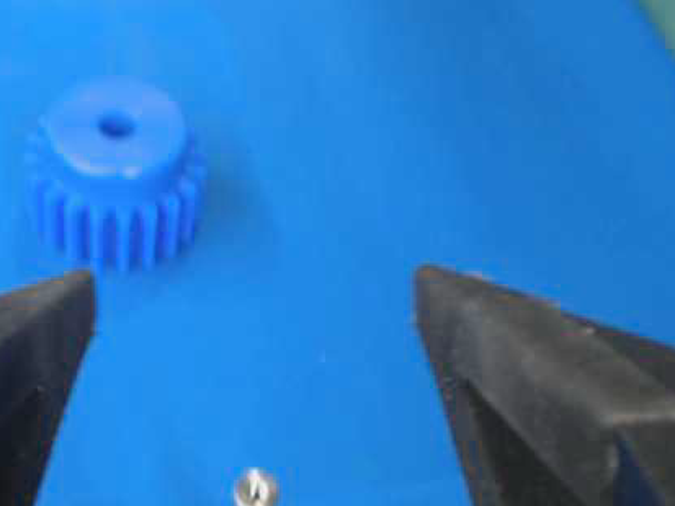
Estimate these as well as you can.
In the depth comparison of the spot at pixel (118, 418) and the spot at pixel (208, 57), the closer one is the spot at pixel (118, 418).
The spot at pixel (115, 501) and the spot at pixel (571, 379) sit about 241 millimeters from each other.
The spot at pixel (571, 379) has a depth from the camera of 100 millimeters.
Straight-line distance, the spot at pixel (188, 248) to the spot at pixel (118, 418): 77 millimeters.
Checking the spot at pixel (115, 501) against the spot at pixel (214, 230), the farther from the camera turns out to be the spot at pixel (214, 230).
